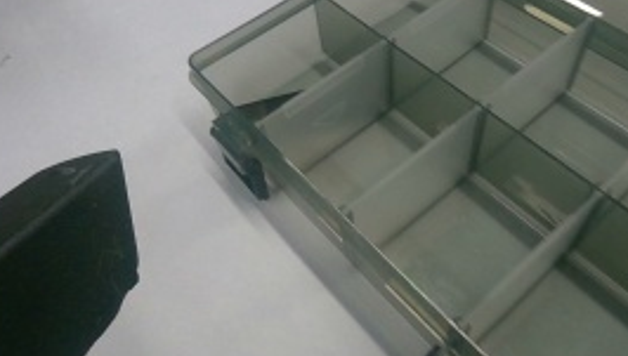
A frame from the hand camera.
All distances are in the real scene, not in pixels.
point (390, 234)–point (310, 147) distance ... 4.8 cm
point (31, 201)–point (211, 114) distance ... 17.6 cm
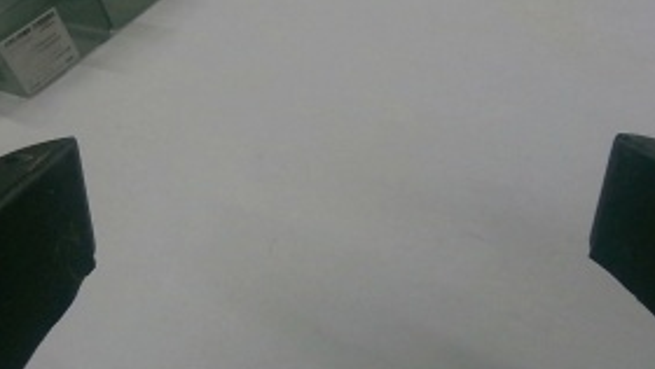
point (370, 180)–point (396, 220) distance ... 1.9 cm
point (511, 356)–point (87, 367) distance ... 11.6 cm
